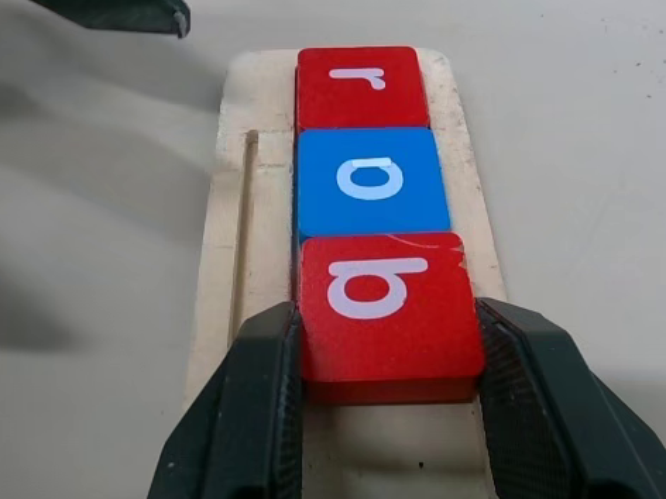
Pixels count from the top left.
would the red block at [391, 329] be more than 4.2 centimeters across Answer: No
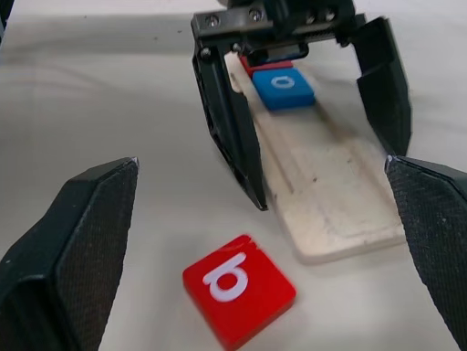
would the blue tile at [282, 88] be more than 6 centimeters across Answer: No
